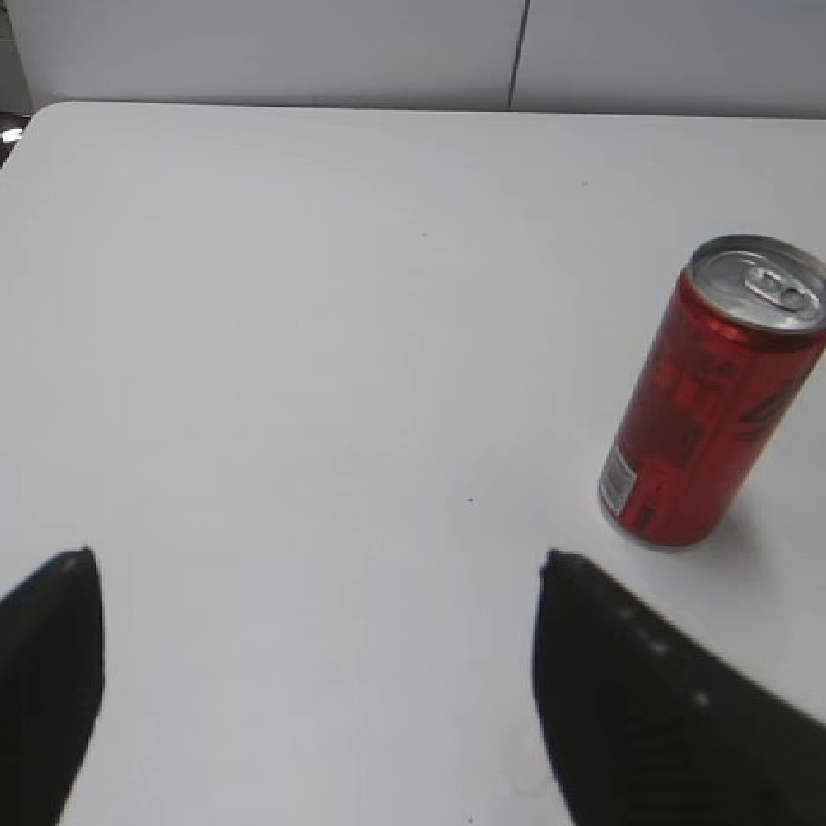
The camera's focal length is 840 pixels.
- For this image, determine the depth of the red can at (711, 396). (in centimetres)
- Around 33.0 centimetres.
